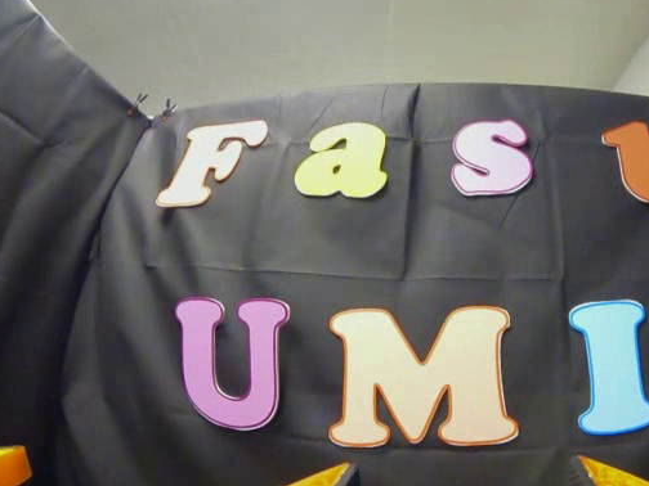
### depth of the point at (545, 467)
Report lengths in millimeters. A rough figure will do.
555 mm

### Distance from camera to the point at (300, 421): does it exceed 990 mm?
no

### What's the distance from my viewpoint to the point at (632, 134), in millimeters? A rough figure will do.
765 mm

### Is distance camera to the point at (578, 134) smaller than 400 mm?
no

